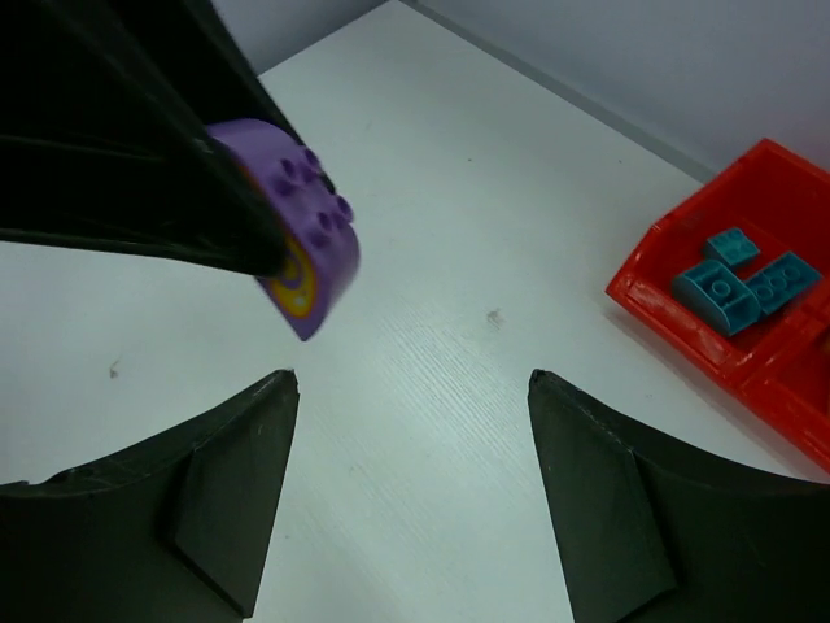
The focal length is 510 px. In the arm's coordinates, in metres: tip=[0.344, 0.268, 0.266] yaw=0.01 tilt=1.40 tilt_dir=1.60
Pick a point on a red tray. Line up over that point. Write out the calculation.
Red tray: at (773, 195)
Spot straight below the gripper: (450, 525)
Gap right in the image ≈ 0.288 m
Gap up in the image ≈ 0.251 m
Image right, in the arm's axes = (cos(yaw), sin(yaw)) = (cos(0.01), sin(0.01)) = (1.000, 0.010)
Image up, in the arm's axes = (-sin(yaw), cos(yaw)) = (-0.010, 1.000)
Move = gap right × image right + gap up × image up = 0.288 × (1.000, 0.010) + 0.251 × (-0.010, 1.000) = (0.285, 0.254) m
Target = tip + move = (0.344, 0.268) + (0.285, 0.254) = (0.629, 0.522) m
Distance to move = √(0.285² + 0.254²) = 0.382 m
Lined up before moving (within 0.02 m)? 0.382 ≥ 0.02, so no
